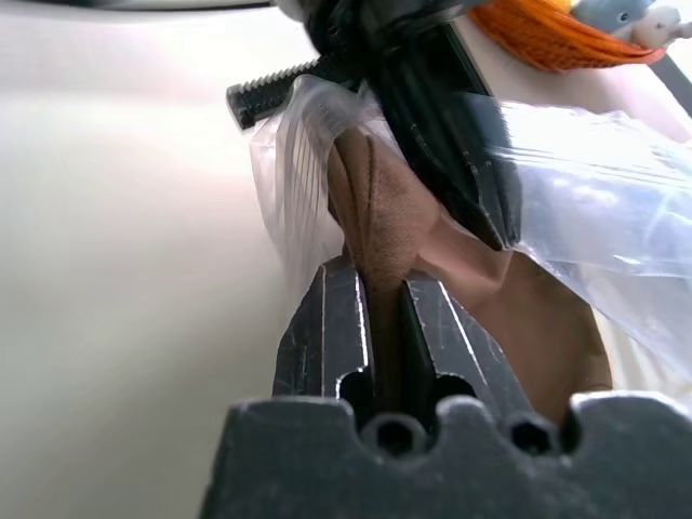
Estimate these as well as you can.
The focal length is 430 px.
Q1. For my depth test, please say which of point (640, 54) and point (496, 106) is the farther object.
A1. point (640, 54)

Q2. How much distance lies between point (496, 106) and point (527, 20), point to point? In centimeters, please. Leave out the unit.
A2. 28.0

Q3. How long would a straight line from point (298, 83) to point (380, 306) be? In centimeters, please. Leave out the unit.
A3. 8.1

